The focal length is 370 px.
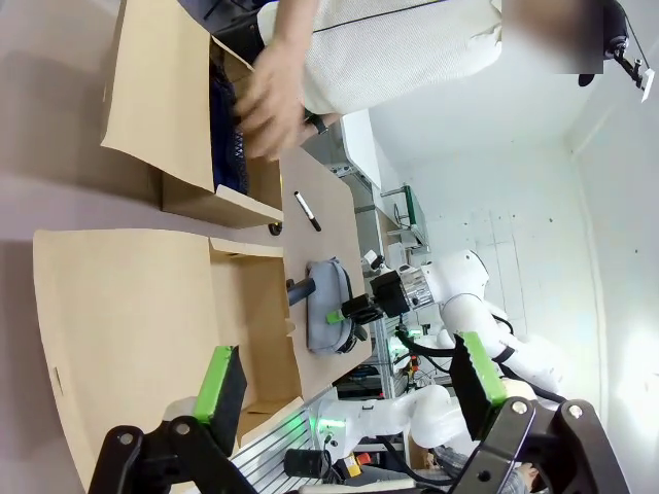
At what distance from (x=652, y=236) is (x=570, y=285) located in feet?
3.52

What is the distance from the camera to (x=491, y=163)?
343.7 cm

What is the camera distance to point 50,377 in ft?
0.68

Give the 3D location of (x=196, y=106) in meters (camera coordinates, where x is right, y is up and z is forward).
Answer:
(-0.156, 0.171, 0.397)

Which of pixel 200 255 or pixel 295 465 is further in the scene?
pixel 295 465

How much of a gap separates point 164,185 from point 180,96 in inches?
5.11

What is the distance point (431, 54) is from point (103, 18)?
0.63 meters

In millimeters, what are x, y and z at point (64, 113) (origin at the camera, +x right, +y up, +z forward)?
(-285, 149, 311)

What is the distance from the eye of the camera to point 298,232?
2.755ft

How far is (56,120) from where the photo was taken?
30.0 centimetres

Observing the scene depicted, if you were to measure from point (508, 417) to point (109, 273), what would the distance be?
0.30 meters

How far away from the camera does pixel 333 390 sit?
118.0cm

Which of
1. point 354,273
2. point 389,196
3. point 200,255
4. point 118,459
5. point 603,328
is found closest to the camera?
point 118,459

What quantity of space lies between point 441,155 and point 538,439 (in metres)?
3.75

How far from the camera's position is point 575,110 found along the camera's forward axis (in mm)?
2748

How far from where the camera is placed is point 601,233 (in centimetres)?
289.6

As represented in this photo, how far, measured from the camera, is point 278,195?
59.7 centimetres

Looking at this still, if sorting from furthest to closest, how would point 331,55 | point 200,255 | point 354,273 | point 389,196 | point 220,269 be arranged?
point 389,196, point 354,273, point 331,55, point 220,269, point 200,255

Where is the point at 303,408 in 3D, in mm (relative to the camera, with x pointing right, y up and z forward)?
(-74, -443, 1001)

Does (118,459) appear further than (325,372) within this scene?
No

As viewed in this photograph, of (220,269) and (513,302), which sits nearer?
(220,269)

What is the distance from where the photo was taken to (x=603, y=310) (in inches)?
116.00

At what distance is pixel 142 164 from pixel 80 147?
97 mm
